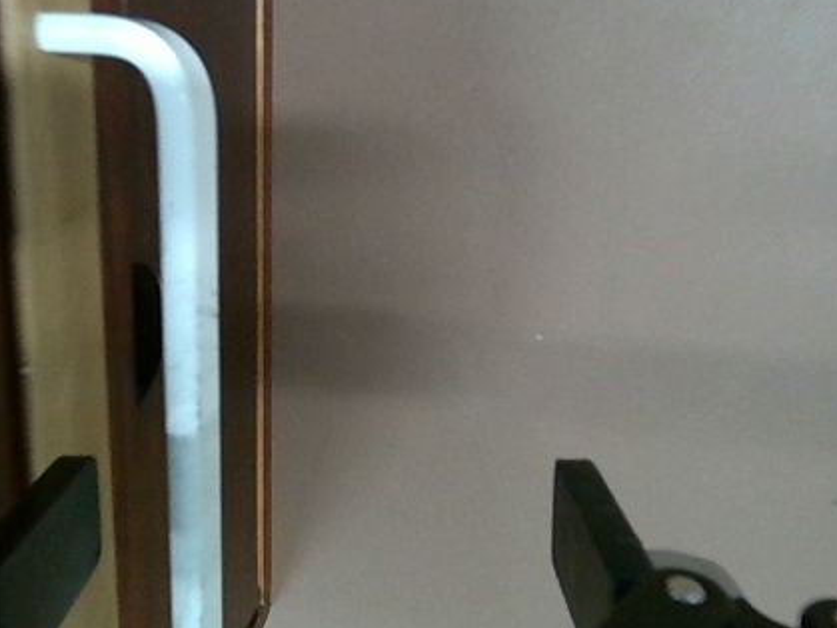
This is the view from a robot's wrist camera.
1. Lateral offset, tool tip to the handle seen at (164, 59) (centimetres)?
Left by 2.9 cm
